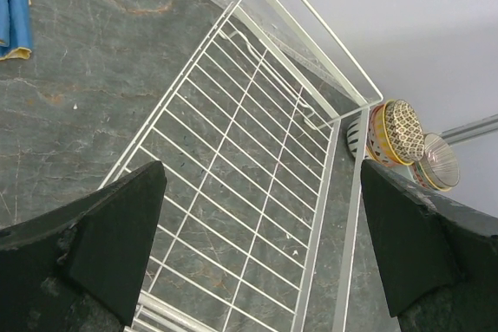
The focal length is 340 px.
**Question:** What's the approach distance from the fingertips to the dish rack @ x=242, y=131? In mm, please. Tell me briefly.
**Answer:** 221 millimetres in the pointing direction.

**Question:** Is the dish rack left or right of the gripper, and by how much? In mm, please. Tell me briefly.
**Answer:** It comes to 30 millimetres left.

